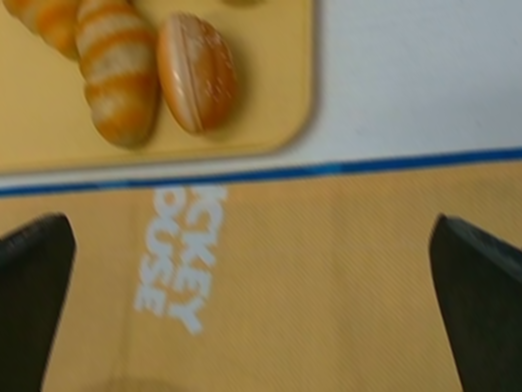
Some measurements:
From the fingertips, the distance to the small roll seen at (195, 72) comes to 9in.
